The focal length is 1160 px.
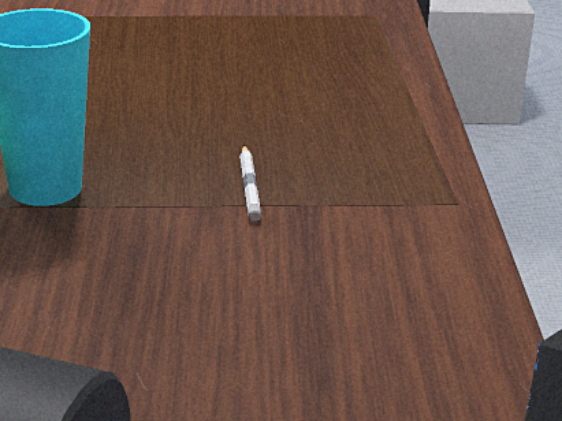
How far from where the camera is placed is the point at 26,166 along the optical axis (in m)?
0.73

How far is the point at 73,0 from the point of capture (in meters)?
1.09

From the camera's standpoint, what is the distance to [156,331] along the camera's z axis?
63.3cm

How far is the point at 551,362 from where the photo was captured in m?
0.22

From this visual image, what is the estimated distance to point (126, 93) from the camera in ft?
2.98

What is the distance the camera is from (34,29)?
2.440ft

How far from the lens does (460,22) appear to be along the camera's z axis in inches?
106.68
